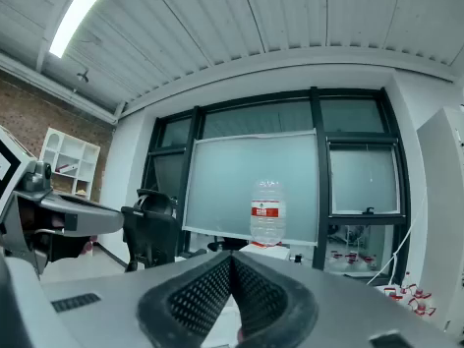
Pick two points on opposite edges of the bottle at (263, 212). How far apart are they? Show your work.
Real size ≈ 21.4 cm
Edges: (251, 212), (285, 212)
Size in the image = 285 − 251 = 34 px
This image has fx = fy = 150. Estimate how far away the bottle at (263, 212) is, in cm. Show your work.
Distance from the camera = focal length × real size / size in the image = 150 × 21.4 / 34 = 94.4 cm
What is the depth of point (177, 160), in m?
2.035
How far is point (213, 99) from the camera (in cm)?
191.7
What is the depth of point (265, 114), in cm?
176.0
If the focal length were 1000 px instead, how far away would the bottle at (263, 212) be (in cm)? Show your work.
Distance from the camera = focal length × real size / size in the image = 1000 × 21.4 / 34 = 629.4 cm
